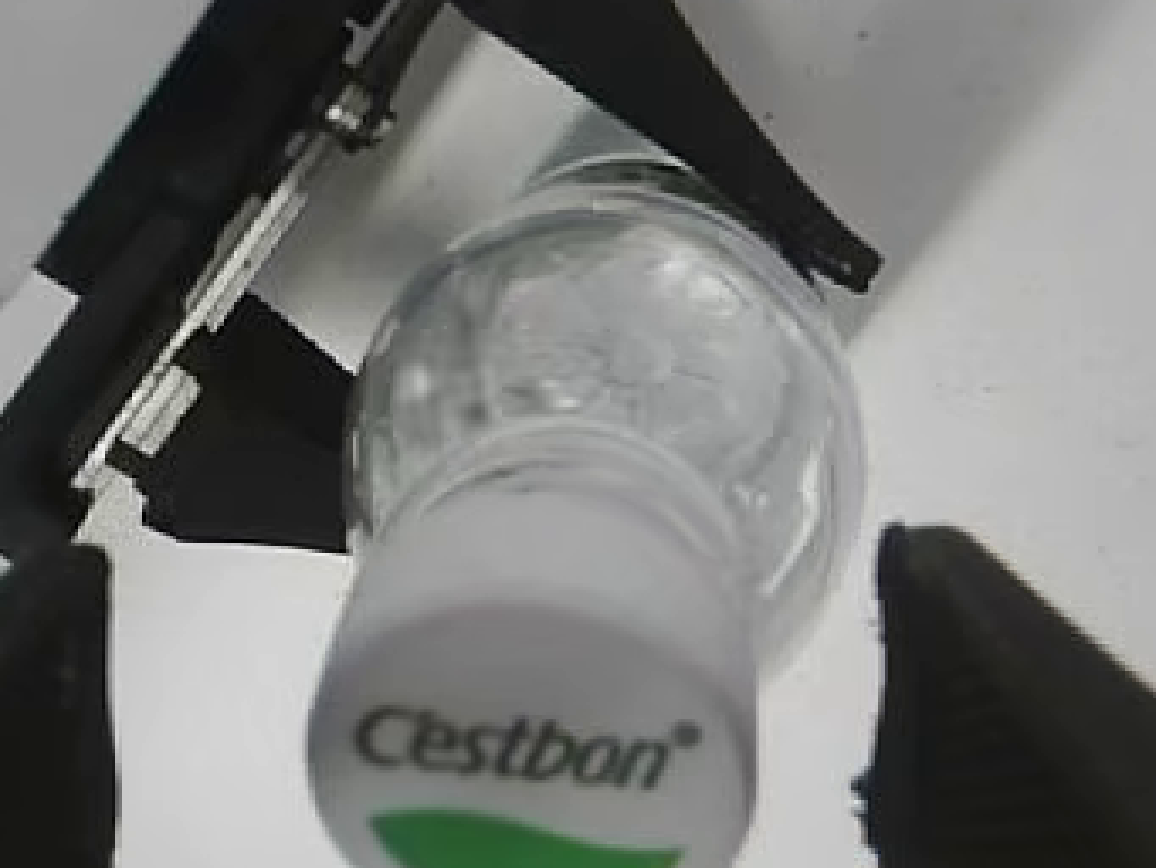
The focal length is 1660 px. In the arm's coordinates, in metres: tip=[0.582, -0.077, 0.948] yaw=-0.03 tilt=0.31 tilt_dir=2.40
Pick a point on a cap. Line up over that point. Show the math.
Cap: at (527, 757)
Where the gripper would land: (493, 669)
Gap right in the image ≈ 0.004 m
Gap up in the image ≈ -0.002 m
Image right, in the arm's axes = (cos(yaw), sin(yaw)) = (cos(-0.03), sin(-0.03)) = (1.000, -0.030)
Image up, in the arm's axes = (-sin(yaw), cos(yaw)) = (0.030, 1.000)
Move = gap right × image right + gap up × image up = 0.004 × (1.000, -0.030) + (-0.002) × (0.030, 1.000) = (0.004, -0.002) m
Target = tip + move = (0.582, -0.077) + (0.004, -0.002) = (0.586, -0.079) m
Distance to move = √(0.004² + (-0.002)²) = 0.004 m
Lined up already (within 0.02 m)? 0.004 < 0.02, so yes
